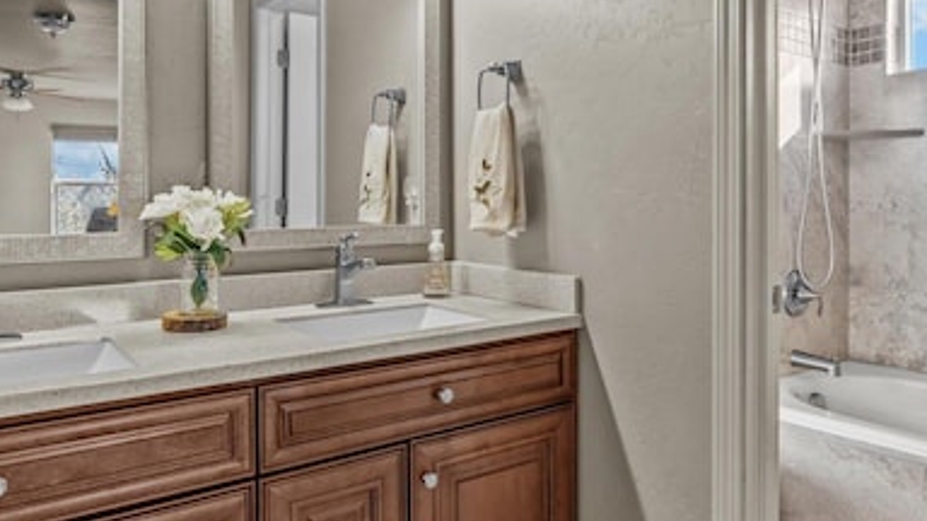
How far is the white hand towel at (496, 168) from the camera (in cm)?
202.0
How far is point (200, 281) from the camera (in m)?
1.749
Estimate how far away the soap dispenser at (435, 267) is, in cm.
221.7
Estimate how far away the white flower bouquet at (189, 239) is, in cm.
171.6
